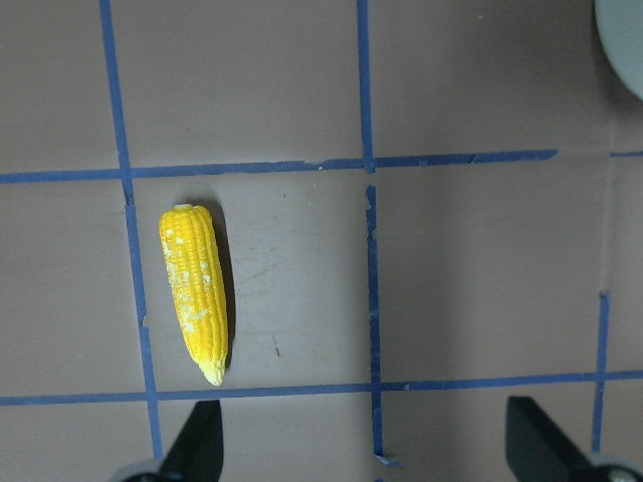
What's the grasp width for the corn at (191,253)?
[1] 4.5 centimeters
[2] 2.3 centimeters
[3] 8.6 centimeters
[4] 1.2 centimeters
1
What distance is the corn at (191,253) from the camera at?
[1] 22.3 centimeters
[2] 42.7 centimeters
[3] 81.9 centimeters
2
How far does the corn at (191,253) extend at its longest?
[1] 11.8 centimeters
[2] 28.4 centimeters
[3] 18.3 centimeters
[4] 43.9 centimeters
3
